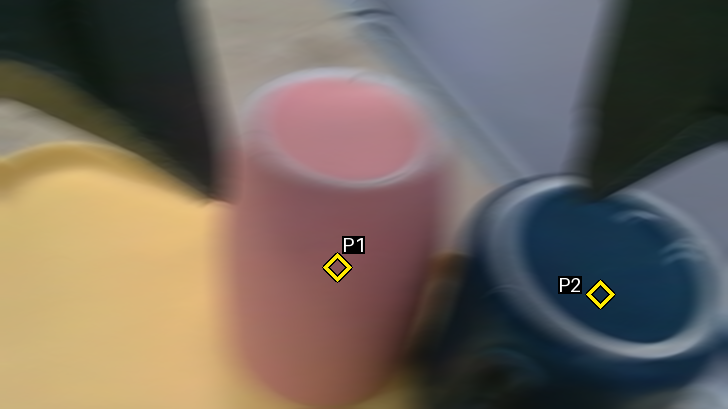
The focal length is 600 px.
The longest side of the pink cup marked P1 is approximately 0.118 meters.
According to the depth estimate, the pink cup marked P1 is 0.171 meters from the camera.
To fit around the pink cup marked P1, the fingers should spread 0.070 meters.
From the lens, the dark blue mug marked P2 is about 0.167 meters away.
